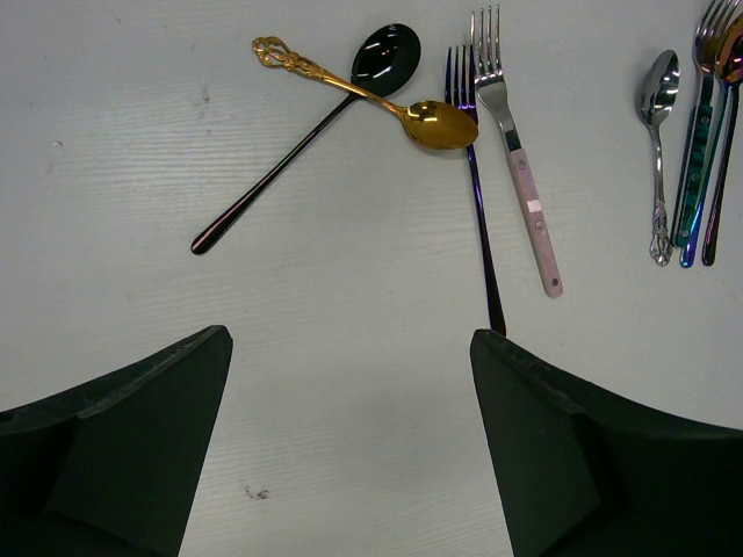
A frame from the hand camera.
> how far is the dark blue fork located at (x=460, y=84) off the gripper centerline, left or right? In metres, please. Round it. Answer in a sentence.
Seen from the wrist camera, the dark blue fork located at (x=460, y=84) is offset from the fingertips by 0.07 metres right.
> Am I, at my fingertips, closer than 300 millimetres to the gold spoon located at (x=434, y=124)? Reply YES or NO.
YES
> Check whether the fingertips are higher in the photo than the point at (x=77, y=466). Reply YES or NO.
YES.
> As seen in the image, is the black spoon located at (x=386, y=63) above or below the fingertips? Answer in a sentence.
The black spoon located at (x=386, y=63) appears above the fingertips in the image.
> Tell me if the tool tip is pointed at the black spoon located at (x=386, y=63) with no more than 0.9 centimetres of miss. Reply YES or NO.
NO
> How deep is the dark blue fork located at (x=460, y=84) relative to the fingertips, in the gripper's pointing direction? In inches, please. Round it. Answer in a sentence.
In the pointing direction, the distance still to close between the jaws and the dark blue fork located at (x=460, y=84) is 9 inches.
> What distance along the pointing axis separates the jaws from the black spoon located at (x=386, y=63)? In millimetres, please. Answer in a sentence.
Moving straight along its axis, the tool tip reaches the level of the black spoon located at (x=386, y=63) after 224 millimetres.
